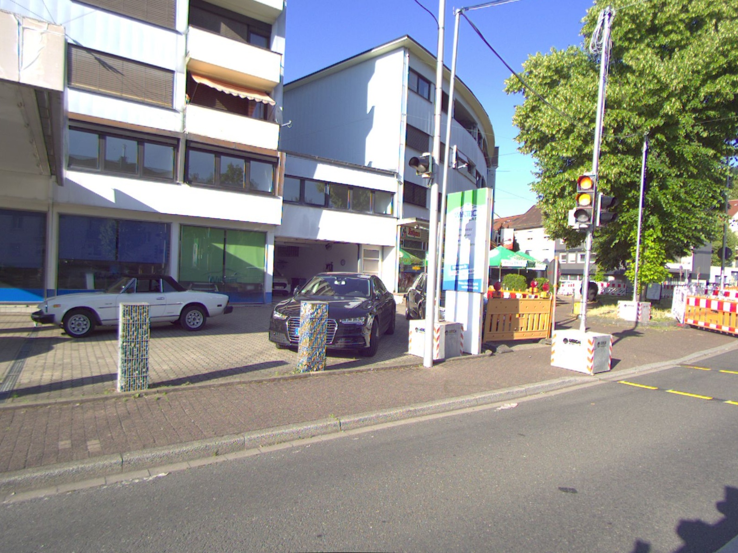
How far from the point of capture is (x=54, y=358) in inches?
262

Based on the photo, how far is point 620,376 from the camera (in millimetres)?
7512

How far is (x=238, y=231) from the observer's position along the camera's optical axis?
17.5 metres

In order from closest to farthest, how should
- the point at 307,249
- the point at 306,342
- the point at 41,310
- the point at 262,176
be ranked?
the point at 306,342, the point at 41,310, the point at 262,176, the point at 307,249

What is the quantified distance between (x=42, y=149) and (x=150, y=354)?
6792mm

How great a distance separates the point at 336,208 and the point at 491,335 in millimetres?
11384

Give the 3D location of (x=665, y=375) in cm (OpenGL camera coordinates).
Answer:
(488, -156, -772)

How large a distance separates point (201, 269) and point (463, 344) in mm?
11305

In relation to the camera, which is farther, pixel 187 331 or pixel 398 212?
pixel 398 212

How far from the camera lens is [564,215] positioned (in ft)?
27.1

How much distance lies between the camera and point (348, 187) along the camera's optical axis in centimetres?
2341

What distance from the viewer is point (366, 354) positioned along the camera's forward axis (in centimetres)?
799

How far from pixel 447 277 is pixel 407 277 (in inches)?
544

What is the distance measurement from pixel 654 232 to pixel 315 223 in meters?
12.7

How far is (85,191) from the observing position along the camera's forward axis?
45.3 feet

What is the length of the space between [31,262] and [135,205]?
3.53m

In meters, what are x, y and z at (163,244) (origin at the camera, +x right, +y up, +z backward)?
(-7.34, 1.10, -15.91)

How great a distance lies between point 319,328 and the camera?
6.48 metres

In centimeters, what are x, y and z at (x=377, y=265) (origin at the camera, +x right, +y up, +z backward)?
(38, 50, -2210)

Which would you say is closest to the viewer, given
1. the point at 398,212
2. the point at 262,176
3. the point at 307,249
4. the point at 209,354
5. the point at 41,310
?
the point at 209,354

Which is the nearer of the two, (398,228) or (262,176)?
(262,176)

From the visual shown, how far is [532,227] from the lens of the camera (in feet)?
245

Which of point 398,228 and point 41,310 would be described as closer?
point 41,310
